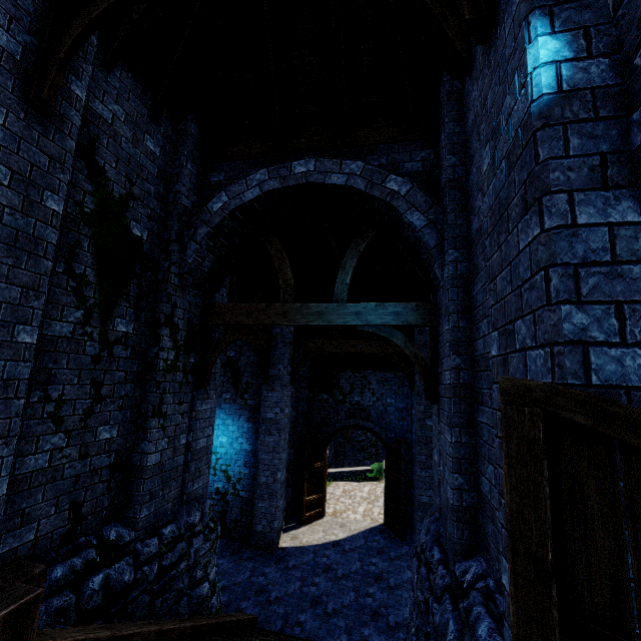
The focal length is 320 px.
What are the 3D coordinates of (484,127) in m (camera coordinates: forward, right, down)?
(2.63, 1.34, -1.58)

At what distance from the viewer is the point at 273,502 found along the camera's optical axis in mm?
10594

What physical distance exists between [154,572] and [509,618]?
4.96 meters

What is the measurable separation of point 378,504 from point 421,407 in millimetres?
7471

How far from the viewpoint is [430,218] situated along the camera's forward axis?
16.0ft

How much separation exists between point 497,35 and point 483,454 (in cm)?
386

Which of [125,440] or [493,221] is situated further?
[125,440]

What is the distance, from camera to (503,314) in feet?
7.03

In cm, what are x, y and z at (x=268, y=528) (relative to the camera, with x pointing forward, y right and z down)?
(1048, -169, 679)

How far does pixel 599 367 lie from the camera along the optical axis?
55.3 inches

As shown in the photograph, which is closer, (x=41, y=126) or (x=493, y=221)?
(x=493, y=221)

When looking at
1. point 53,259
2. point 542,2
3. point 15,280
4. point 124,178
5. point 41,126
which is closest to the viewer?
point 542,2

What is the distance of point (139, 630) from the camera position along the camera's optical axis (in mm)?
3668

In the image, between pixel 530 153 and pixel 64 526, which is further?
pixel 64 526

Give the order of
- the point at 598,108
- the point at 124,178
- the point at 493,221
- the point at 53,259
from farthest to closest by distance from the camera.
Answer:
the point at 124,178 > the point at 53,259 > the point at 493,221 > the point at 598,108

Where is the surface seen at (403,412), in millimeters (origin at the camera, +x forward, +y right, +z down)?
(13320, 3434, 3809)

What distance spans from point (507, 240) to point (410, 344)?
11.8 ft

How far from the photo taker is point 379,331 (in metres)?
5.69

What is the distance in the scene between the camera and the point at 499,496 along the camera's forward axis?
7.21ft

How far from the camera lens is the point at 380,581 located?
9.12 m

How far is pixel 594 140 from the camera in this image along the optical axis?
1579 millimetres

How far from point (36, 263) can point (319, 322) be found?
395cm

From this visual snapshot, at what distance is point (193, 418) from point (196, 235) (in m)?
3.42
